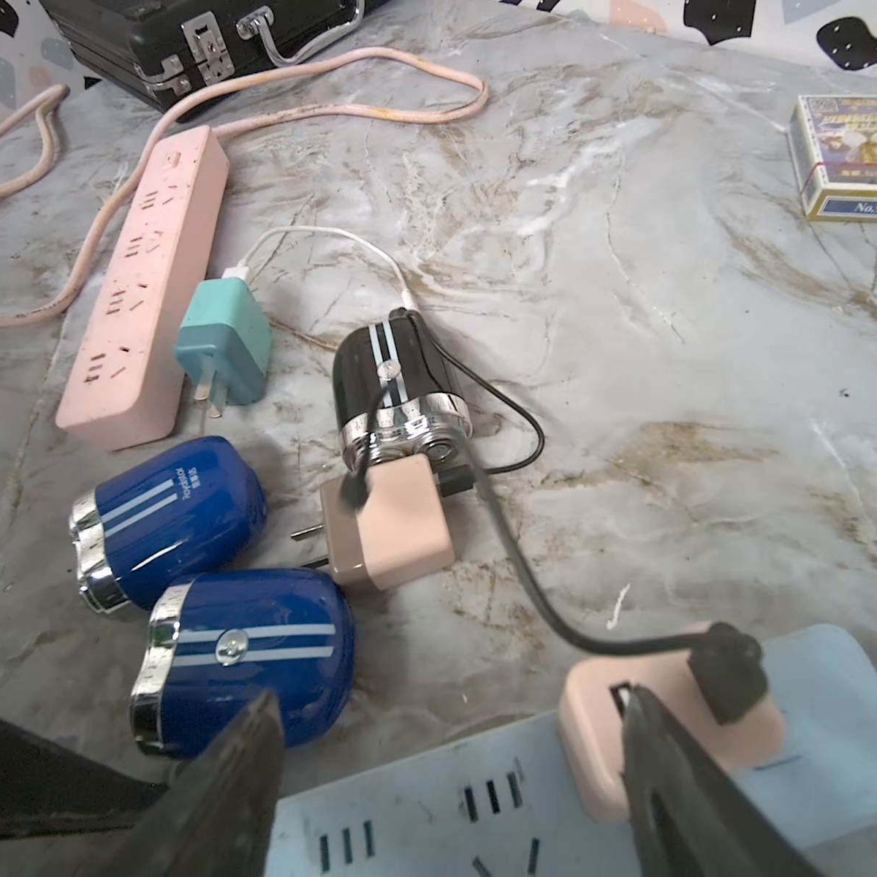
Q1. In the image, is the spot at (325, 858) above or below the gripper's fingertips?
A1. below

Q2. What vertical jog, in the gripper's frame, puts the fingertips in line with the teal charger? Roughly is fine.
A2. up by 1 inch

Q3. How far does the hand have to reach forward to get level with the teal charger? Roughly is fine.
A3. 6 inches

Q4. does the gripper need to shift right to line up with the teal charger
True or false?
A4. false

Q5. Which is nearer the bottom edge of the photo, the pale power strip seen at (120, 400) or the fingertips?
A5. the fingertips

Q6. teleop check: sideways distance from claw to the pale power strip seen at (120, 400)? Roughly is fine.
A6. left by 6 inches

